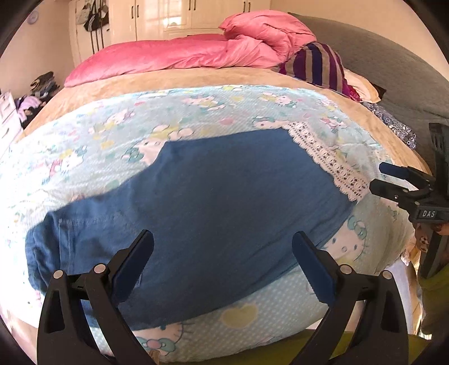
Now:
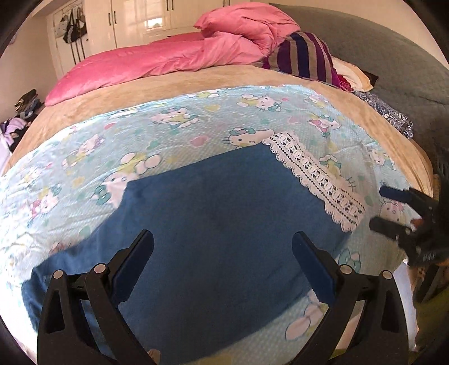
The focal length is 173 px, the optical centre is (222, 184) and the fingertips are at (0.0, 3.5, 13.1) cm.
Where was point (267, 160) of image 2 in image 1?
[286, 140]
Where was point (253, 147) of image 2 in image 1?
[274, 130]
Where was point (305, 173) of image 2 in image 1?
[317, 154]
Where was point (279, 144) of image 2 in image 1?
[296, 130]
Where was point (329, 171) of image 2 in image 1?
[337, 156]
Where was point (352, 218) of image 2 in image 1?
[357, 191]
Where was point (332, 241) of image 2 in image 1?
[341, 208]
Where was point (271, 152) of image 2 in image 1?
[289, 135]
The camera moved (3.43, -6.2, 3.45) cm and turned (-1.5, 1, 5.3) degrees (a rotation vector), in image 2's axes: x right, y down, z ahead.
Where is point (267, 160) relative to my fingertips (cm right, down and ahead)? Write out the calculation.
In image 1: (286, 140)
Lens distortion: too large to triangulate
Estimated depth ≈ 26.6 cm
Right of the camera ≈ 7.1 cm
Down from the camera ≈ -3.9 cm
From the fingertips = (right, down, depth) − fingertips = (7.1, -3.9, 26.6) − (0.0, 3.5, 13.1) = (7.1, -7.4, 13.5) cm
Is that point where the fingertips would close? no
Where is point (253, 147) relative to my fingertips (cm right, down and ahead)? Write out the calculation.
In image 1: (274, 130)
Lens distortion: too large to triangulate
Estimated depth ≈ 28.4 cm
Right of the camera ≈ 5.2 cm
Down from the camera ≈ -6.3 cm
From the fingertips = (right, down, depth) − fingertips = (5.2, -6.3, 28.4) − (0.0, 3.5, 13.1) = (5.2, -9.8, 15.3) cm
Is that point where the fingertips would close? no
